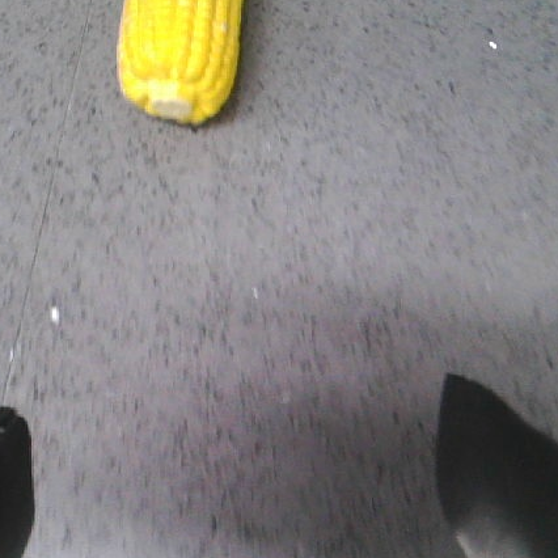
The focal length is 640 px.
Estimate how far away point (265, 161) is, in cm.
29.2
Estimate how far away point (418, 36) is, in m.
0.314
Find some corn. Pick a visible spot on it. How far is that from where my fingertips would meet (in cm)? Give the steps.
Where the fingertips would meet: pixel (242, 449), depth: about 11.7 cm
Corn: pixel (180, 25), depth: about 26.5 cm
Ahead = object depth - fingertip depth = 26.5 - 11.7 = 14.8 cm
Right of the fingertips: about -2.2 cm
Down from the fingertips: about -13.3 cm
Straight-line distance = sqrt(ahead^2 + right^2 + down^2) = sqrt(14.8^2 + (-2.2)^2 + (-13.3)^2) = 20.0 cm
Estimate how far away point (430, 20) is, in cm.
31.7
